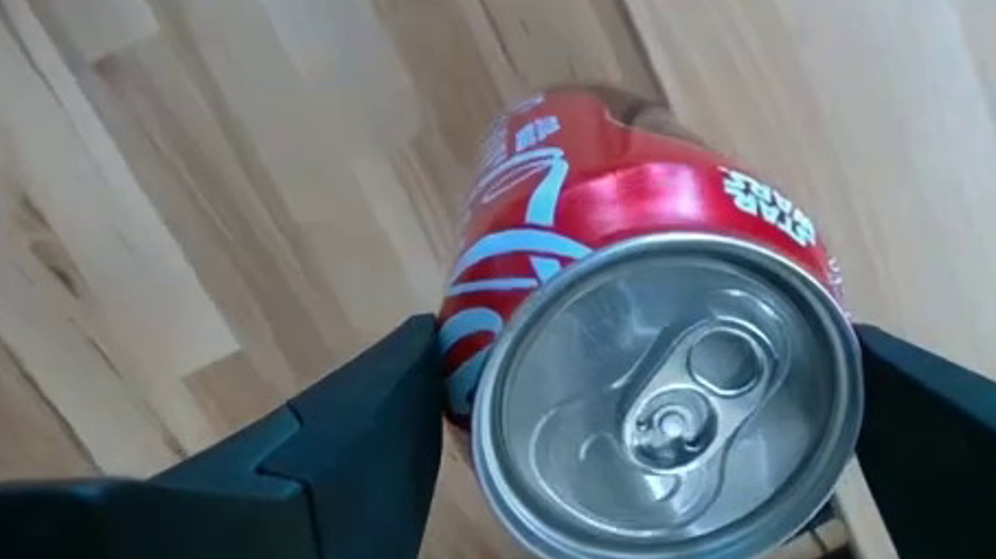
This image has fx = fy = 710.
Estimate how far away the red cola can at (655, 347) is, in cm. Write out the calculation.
Physical size: about 5.8 cm
Opposite edges: (447, 294), (861, 400)
Apparent size = sqrt((861 - 447)^2 + (400 - 294)^2) = 427 px
Depth = focal length * physical size / apparent size = 710 * 5.8 / 427 = 9.6 cm
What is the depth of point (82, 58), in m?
0.308
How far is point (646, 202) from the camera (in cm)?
9.1
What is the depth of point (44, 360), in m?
0.328
